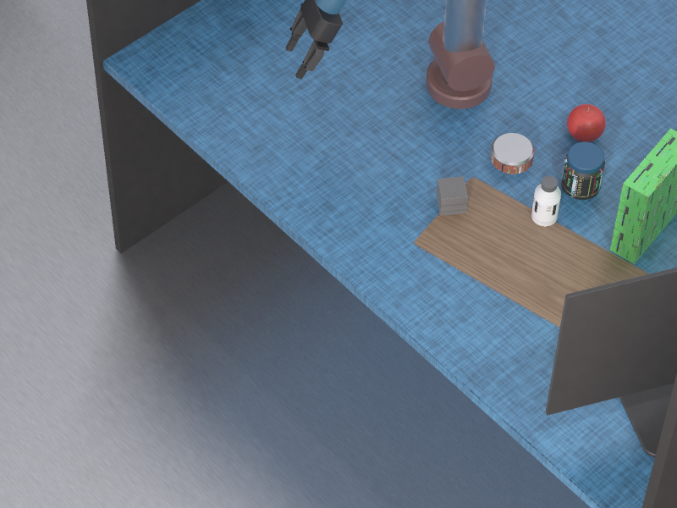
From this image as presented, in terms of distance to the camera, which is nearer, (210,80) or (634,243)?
(634,243)

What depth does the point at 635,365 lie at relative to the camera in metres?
3.548

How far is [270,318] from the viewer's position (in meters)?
4.632

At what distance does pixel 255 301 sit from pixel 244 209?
26.9 cm

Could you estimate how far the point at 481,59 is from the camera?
406.9 cm

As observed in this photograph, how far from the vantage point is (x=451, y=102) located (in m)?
4.143

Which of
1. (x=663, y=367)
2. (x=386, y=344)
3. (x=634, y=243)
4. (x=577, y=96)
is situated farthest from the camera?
(x=386, y=344)

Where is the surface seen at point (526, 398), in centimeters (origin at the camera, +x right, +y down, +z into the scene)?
(34.3, 26.3, 374.0)

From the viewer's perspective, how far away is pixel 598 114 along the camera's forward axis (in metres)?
4.070

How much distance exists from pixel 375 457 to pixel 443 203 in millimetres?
712

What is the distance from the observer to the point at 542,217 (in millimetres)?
3958

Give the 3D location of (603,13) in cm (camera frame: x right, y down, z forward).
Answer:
(55.9, -50.5, 432.8)

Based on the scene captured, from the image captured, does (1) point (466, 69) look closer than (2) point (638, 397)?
No

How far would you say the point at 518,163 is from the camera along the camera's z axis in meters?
4.033

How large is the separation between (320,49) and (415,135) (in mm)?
331

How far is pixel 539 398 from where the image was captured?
374.1cm

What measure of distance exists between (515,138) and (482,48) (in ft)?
0.624
